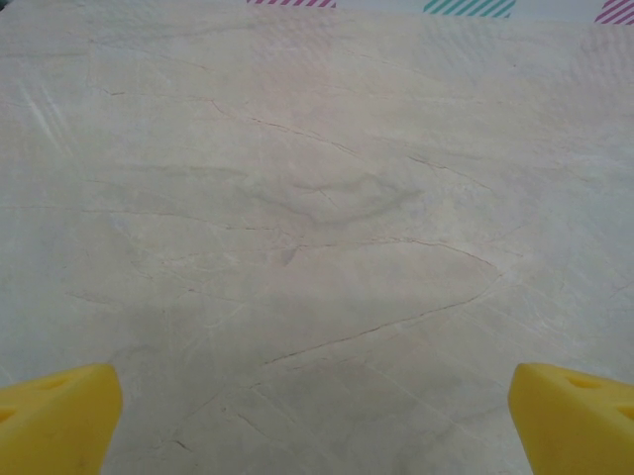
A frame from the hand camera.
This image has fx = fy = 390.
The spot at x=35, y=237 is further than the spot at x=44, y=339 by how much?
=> 3.1 cm
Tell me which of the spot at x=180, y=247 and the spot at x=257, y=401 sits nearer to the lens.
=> the spot at x=257, y=401
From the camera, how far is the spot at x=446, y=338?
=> 16.5 cm
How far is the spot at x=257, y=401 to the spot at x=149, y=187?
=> 12.9 cm
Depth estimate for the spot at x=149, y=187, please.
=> 21.0 cm
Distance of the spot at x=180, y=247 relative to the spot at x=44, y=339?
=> 6.6 cm
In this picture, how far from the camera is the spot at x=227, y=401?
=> 14.5 cm
